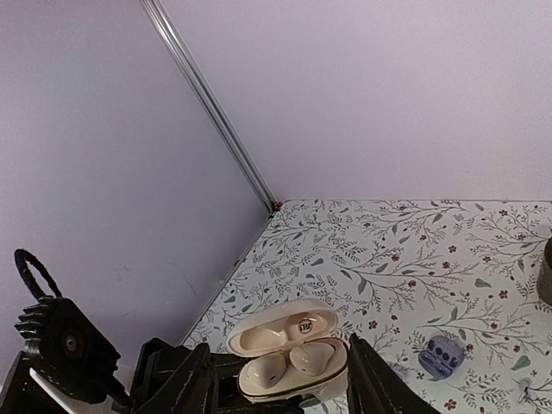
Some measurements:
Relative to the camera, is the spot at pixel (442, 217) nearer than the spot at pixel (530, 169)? Nope.
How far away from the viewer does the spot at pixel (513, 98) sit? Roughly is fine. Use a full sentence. Seen from the camera, the spot at pixel (513, 98) lies at a depth of 368 mm.
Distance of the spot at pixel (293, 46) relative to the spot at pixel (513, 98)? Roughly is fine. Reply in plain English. Straight-line distance, the spot at pixel (513, 98) to the spot at pixel (293, 46): 432 mm.
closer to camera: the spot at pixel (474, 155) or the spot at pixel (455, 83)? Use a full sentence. Comparing the spot at pixel (474, 155) with the spot at pixel (455, 83), the nearer to the camera is the spot at pixel (455, 83).
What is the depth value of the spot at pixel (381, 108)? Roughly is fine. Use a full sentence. From where the picture was taken, the spot at pixel (381, 108) is about 536 mm away.
